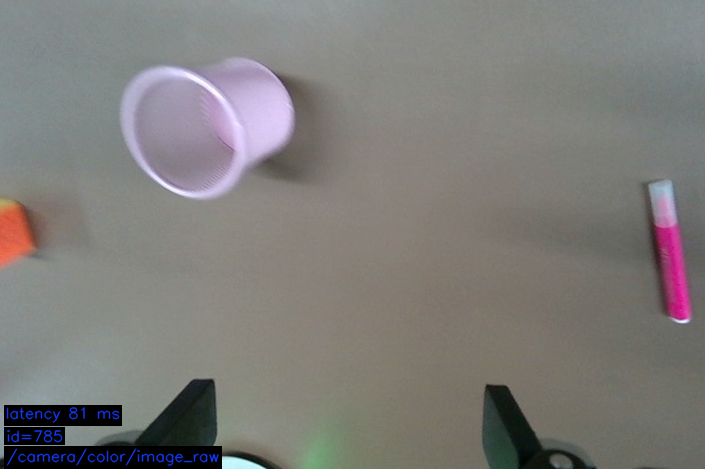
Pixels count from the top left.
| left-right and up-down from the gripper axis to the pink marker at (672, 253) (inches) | right: 9.8; up: 1.3 |
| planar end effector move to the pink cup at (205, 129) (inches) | left: 5.6; up: 5.5 |
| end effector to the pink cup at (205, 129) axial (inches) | 9.6 |
